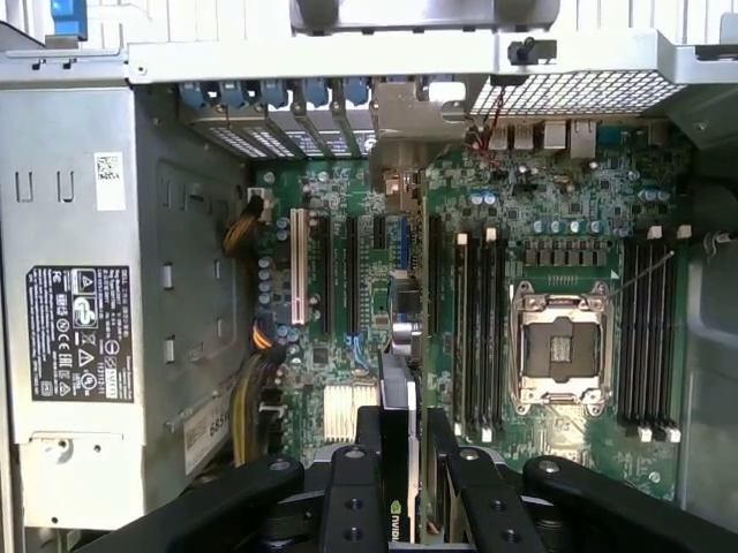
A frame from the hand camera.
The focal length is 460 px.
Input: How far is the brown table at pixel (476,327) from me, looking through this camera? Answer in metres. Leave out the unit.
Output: can't see any brown table
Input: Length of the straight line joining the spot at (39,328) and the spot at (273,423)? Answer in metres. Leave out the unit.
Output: 0.183
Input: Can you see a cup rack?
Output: no
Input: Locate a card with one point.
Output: (398,462)
